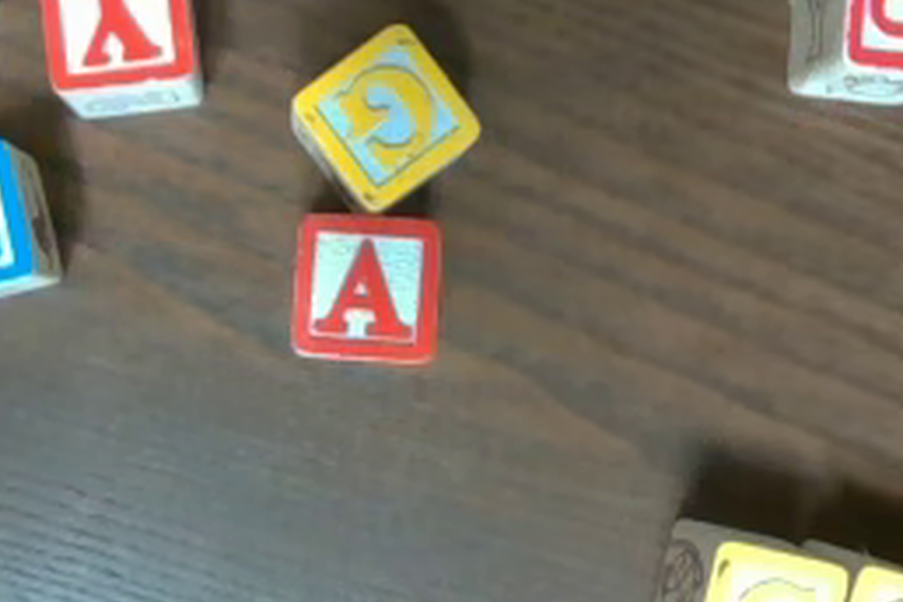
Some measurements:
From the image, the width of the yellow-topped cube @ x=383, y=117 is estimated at 0.03 meters.
